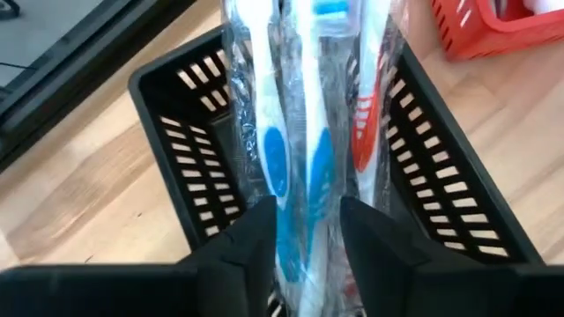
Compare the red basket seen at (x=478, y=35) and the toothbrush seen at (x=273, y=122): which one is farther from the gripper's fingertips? red basket
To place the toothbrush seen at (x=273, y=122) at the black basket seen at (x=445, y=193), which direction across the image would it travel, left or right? right
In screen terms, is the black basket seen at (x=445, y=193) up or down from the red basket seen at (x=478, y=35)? down
